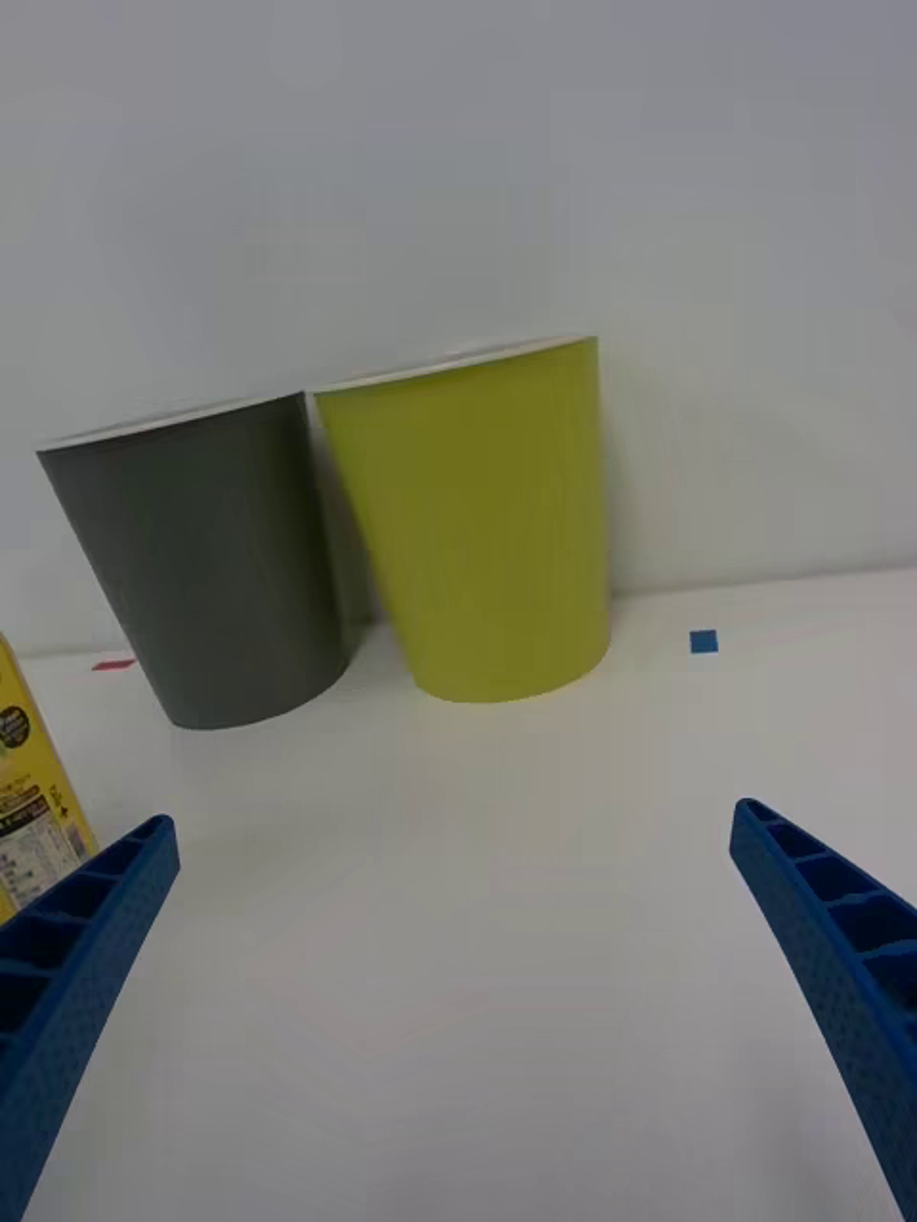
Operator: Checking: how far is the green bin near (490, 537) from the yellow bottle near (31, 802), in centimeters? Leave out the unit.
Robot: 29.4
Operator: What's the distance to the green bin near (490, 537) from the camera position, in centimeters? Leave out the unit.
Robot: 48.5
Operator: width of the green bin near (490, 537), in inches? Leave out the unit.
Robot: 6.7
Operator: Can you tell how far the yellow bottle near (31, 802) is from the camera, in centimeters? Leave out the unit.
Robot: 35.2
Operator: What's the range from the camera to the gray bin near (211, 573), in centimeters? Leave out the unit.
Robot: 52.1
